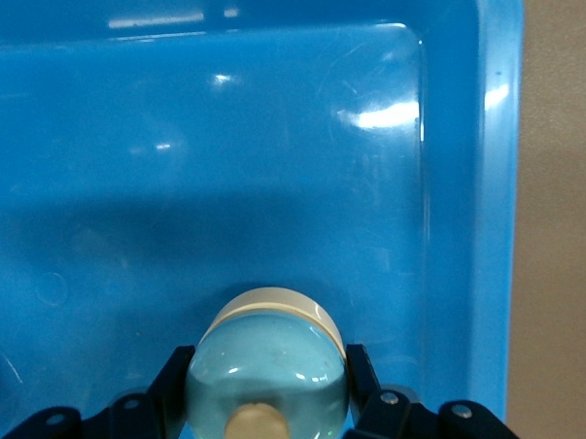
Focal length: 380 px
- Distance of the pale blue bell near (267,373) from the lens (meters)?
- 0.116 meters.
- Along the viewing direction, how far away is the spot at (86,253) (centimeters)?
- 17.3 centimeters.
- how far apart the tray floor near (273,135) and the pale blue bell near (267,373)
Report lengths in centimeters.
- 9.4 centimeters.
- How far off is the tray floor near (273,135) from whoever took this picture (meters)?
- 0.159 meters.
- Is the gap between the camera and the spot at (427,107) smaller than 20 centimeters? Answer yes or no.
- Yes.
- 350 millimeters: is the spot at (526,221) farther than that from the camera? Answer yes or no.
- No.
